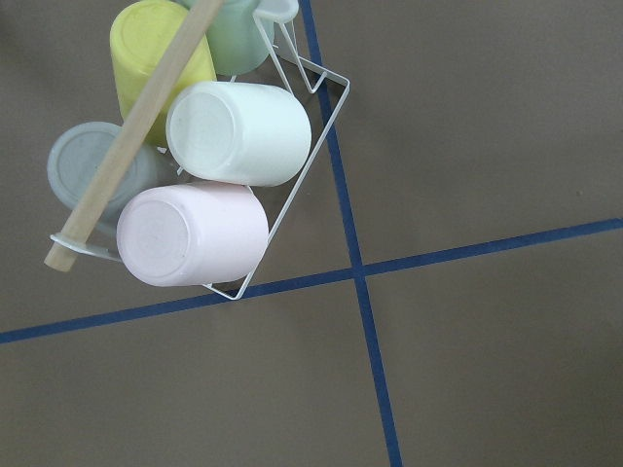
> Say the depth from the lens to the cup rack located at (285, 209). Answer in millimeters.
414
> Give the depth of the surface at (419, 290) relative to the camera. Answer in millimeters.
400
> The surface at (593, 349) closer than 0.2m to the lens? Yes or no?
no
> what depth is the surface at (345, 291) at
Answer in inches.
15.9
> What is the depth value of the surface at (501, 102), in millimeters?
418
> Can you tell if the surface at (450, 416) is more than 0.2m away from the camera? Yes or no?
yes
